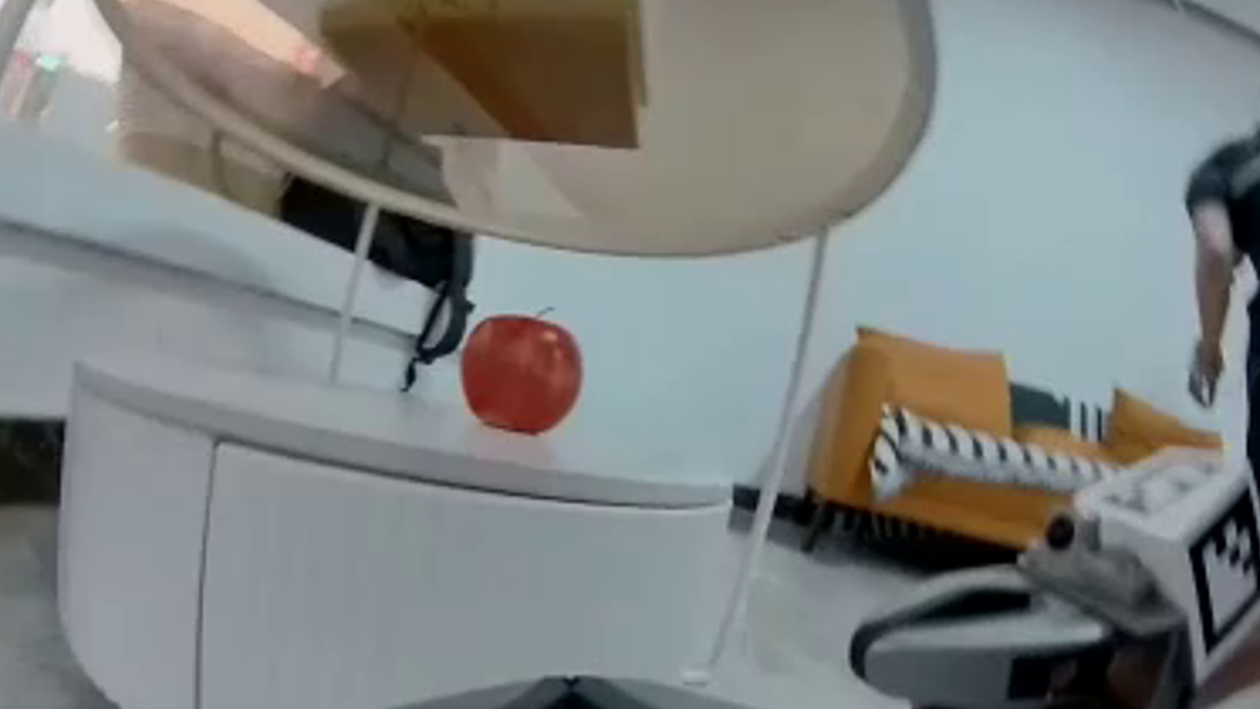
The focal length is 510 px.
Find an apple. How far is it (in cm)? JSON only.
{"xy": [521, 366], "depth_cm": 30.3}
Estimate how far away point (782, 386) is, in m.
1.875
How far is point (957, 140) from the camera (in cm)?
165.9
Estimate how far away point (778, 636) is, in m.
0.659
